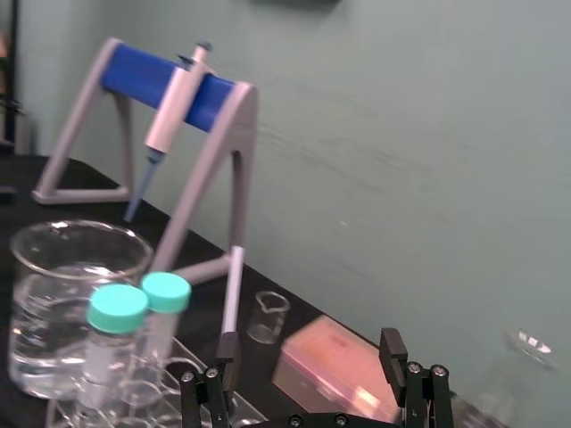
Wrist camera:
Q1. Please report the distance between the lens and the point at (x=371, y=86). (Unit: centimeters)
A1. about 70 centimeters

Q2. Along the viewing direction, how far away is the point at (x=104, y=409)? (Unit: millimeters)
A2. about 234 millimeters

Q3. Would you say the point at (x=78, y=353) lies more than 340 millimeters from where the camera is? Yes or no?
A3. no

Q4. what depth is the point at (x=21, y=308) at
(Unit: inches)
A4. about 10 inches

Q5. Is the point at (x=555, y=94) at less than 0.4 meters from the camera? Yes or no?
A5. no

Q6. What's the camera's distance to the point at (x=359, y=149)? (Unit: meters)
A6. about 0.73 meters

